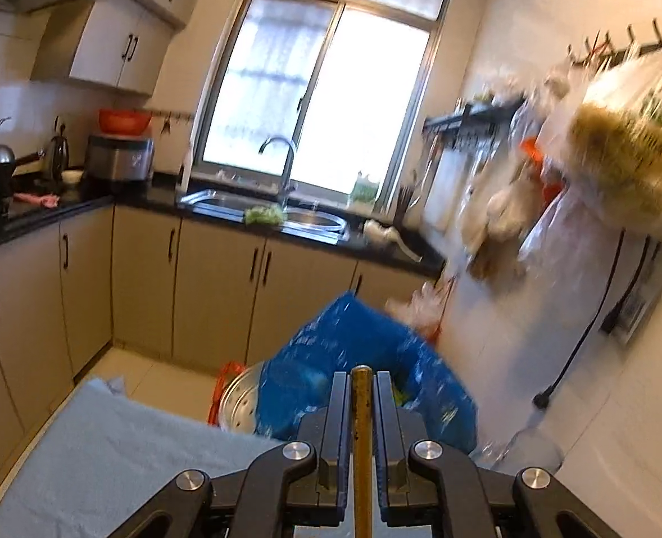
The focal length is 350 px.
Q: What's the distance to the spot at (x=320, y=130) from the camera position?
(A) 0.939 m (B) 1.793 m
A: B
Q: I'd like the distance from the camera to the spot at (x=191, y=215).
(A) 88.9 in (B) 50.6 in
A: B
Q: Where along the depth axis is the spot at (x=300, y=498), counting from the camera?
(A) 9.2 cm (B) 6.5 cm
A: B
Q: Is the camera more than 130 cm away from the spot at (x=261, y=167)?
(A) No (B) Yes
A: B
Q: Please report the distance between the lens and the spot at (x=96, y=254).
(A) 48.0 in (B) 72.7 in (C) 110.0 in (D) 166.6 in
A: A
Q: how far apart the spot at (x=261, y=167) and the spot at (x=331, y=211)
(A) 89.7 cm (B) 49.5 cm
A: B
